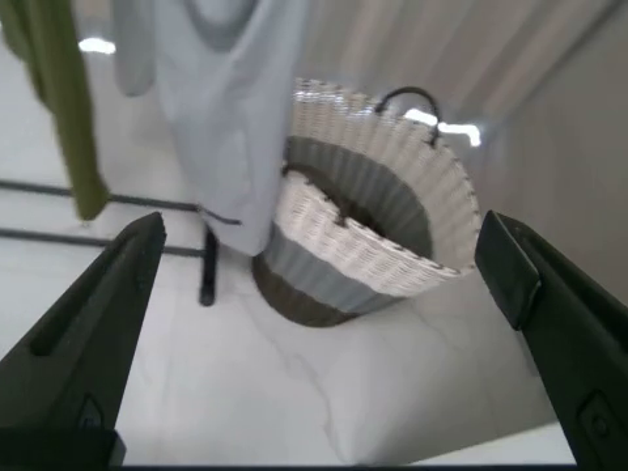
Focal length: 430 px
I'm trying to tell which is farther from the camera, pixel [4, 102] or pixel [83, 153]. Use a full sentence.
Seen from the camera, of pixel [4, 102] and pixel [83, 153] the further one is pixel [4, 102].
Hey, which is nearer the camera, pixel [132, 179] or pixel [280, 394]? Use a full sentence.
From the camera's viewpoint, the closer of pixel [132, 179] and pixel [280, 394] is pixel [280, 394].
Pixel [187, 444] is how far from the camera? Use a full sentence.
From where the picture was taken, pixel [187, 444] is about 85.1 centimeters away.
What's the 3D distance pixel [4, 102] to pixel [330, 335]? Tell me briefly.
Straight-line distance, pixel [4, 102] to pixel [330, 335]: 112.8 centimeters.
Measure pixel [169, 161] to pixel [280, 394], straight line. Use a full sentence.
Measured point to point, pixel [169, 161] and pixel [280, 394] are 72.3 centimeters apart.
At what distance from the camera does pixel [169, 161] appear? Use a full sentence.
The camera sees pixel [169, 161] at a depth of 121.7 centimeters.
